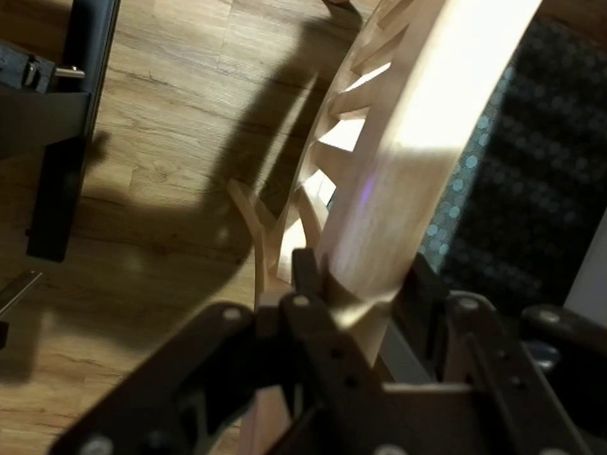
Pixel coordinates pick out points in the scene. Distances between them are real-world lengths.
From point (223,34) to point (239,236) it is 42.6 cm.
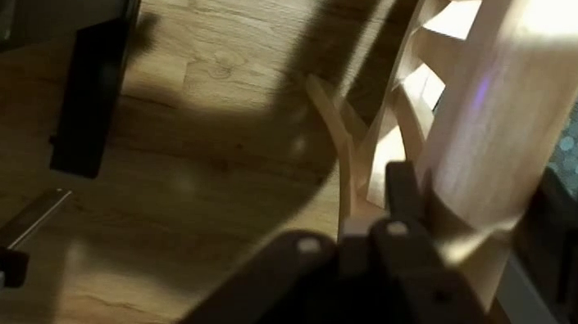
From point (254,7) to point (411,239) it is 92.1 cm.
